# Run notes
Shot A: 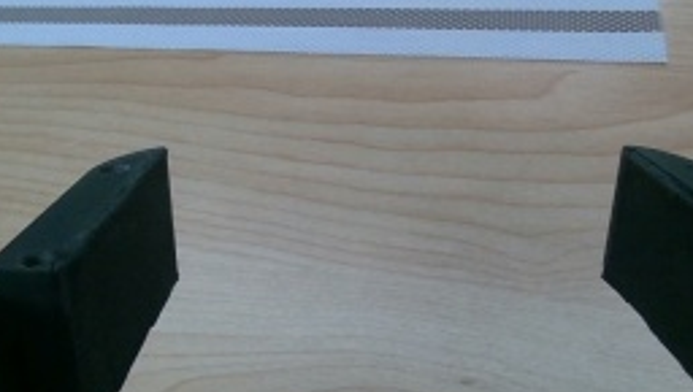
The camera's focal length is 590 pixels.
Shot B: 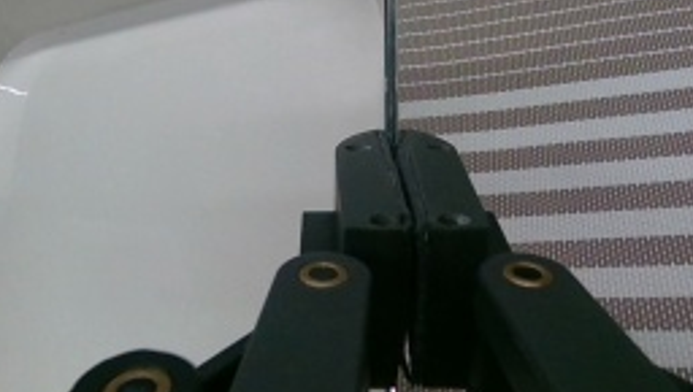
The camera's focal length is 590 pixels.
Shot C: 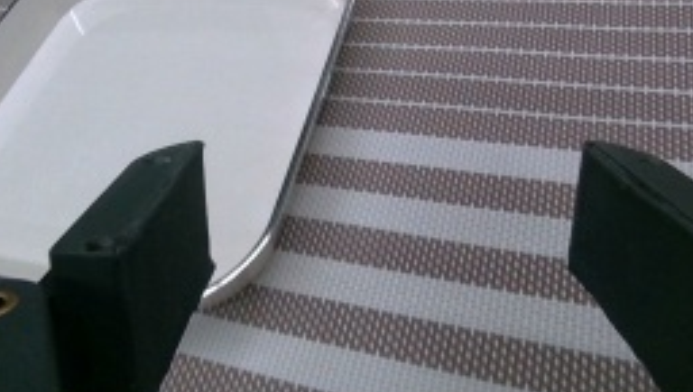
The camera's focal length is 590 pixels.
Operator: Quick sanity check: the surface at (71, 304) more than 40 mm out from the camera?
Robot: Yes
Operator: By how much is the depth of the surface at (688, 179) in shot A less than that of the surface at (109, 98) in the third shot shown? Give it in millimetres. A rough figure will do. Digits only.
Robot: 142
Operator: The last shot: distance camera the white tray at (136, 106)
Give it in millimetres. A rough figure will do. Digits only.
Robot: 218
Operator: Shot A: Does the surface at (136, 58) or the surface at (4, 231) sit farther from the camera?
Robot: surface at (136, 58)
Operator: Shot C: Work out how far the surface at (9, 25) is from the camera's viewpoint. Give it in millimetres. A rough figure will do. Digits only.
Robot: 238
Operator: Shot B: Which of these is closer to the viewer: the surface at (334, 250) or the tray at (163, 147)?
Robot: surface at (334, 250)
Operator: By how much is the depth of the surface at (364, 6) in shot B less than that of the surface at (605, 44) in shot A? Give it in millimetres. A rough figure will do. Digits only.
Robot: 53
